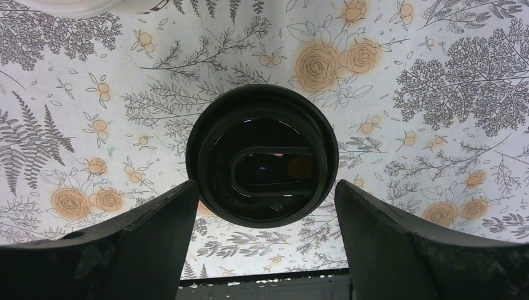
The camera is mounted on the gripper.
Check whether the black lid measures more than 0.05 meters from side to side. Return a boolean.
True
